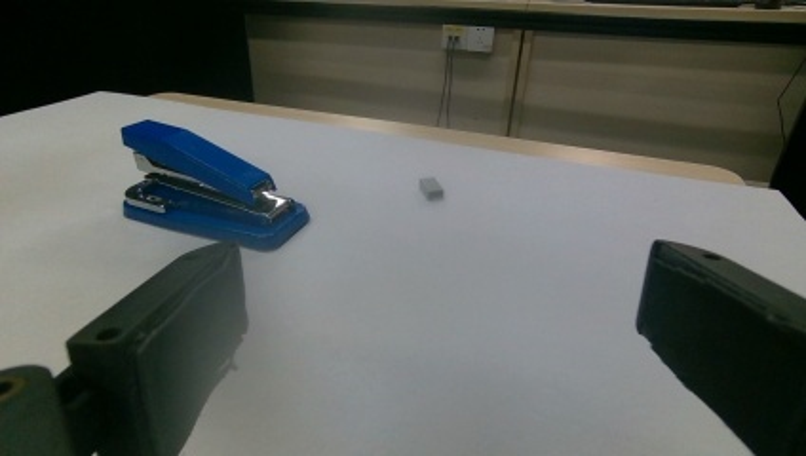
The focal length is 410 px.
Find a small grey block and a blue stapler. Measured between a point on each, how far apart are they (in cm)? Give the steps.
Small grey block: at (432, 190), depth ≈ 31.9 cm
Blue stapler: at (206, 194), depth ≈ 27.6 cm
Difference in the image plane ≈ 15.5 cm
Depth difference = 31.9 - 27.6 = 4.3 cm
Total distance = sqrt(difference in the image plane^2 + depth difference^2) = sqrt(15.5^2 + 4.3^2) = 16.1 cm
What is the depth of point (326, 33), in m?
1.482
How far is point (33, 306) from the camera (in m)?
0.218
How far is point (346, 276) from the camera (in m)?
0.242
